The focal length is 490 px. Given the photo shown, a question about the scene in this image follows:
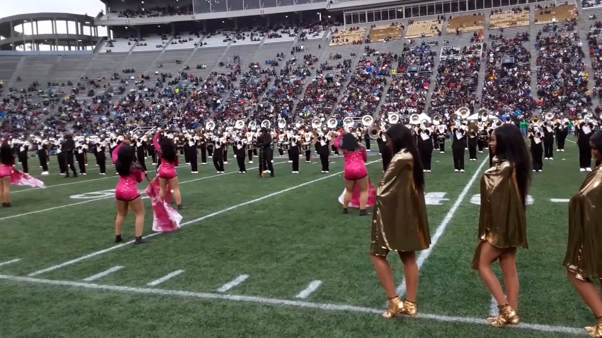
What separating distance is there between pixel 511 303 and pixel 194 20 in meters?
58.4

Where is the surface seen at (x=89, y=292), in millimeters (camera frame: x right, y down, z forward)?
(-2195, 1278, 5035)

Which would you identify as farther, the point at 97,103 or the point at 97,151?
the point at 97,103

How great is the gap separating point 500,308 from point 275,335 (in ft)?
5.81

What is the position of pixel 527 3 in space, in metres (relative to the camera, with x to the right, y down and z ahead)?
(22.05, -16.16, 47.82)

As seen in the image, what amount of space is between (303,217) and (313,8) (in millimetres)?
49731

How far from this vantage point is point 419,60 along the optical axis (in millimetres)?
43908

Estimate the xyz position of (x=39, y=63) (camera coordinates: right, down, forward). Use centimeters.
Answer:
(-2925, -1177, 5389)

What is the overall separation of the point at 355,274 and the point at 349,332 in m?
1.45

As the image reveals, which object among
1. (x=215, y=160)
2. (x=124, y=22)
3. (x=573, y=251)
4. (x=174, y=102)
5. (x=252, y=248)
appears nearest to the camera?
(x=573, y=251)

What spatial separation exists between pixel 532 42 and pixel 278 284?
1742 inches

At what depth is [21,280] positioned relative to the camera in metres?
5.54

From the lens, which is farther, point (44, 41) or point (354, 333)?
point (44, 41)

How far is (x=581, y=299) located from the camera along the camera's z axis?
4321 millimetres

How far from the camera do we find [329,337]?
3774 millimetres

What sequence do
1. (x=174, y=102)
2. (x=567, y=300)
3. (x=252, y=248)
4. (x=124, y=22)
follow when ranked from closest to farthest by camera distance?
1. (x=567, y=300)
2. (x=252, y=248)
3. (x=174, y=102)
4. (x=124, y=22)

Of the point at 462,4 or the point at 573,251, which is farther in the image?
the point at 462,4

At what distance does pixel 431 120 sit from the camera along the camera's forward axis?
31726 millimetres

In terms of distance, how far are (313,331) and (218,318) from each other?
88 centimetres

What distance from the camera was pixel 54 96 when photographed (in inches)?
1900

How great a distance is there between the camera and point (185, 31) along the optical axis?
59.6m

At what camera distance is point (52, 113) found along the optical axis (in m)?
45.6

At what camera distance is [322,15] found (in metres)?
56.4
